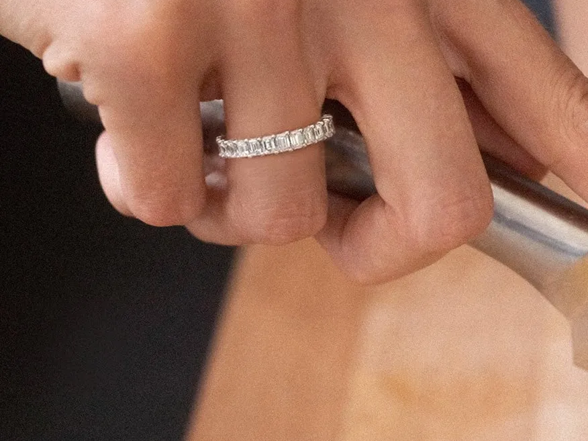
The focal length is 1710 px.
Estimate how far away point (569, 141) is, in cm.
30.0
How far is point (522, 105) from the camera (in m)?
0.300
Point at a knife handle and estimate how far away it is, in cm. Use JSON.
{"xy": [516, 201], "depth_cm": 31.2}
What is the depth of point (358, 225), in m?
0.310
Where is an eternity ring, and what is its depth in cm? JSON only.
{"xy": [277, 141], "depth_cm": 28.4}
